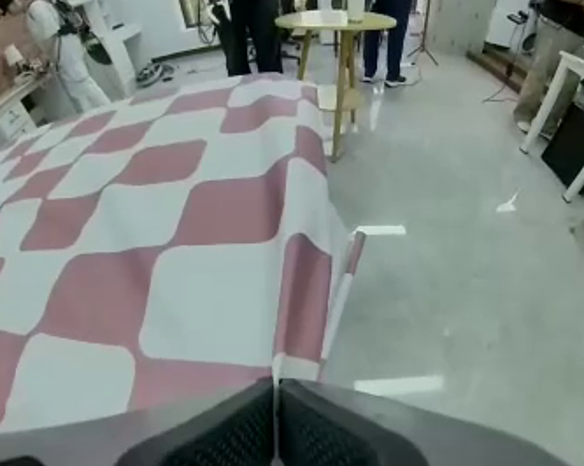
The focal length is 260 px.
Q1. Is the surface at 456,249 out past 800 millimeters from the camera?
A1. yes

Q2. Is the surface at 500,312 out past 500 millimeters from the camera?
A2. yes

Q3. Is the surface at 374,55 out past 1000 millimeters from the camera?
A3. yes

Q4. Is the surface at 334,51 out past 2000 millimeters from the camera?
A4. yes

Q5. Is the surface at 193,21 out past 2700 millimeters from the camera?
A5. yes

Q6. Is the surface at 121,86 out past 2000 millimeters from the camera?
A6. yes

